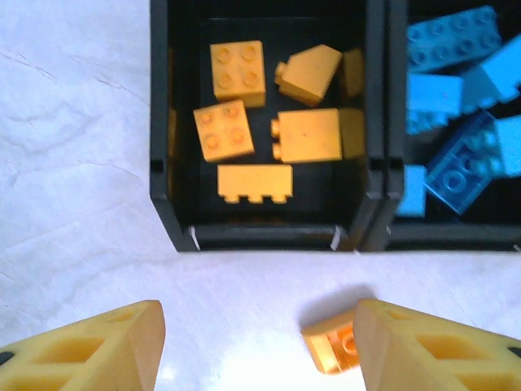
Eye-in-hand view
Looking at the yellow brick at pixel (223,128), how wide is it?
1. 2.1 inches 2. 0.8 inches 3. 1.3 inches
3
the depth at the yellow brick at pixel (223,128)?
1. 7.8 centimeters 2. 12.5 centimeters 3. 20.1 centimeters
3
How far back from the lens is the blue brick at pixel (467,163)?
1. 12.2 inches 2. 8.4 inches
2
